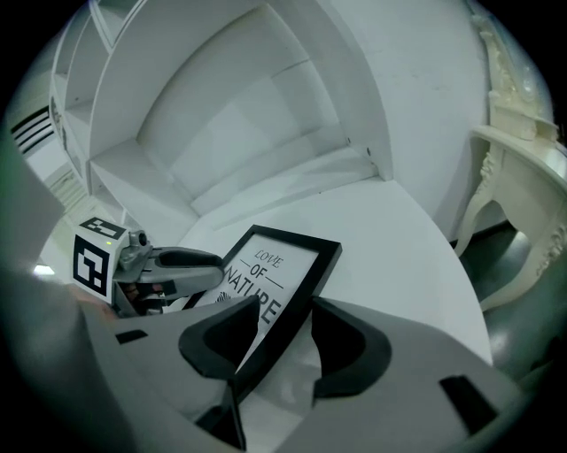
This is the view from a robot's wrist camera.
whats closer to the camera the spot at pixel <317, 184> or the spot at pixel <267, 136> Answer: The spot at pixel <317, 184>
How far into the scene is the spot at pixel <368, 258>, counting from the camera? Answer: 4.7 inches
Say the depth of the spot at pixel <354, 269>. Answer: 4.7 inches
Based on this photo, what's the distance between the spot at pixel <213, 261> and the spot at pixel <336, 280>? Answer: 6.9 inches
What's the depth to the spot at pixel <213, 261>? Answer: 7.5 inches
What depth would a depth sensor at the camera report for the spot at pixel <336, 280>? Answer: 4.8 inches
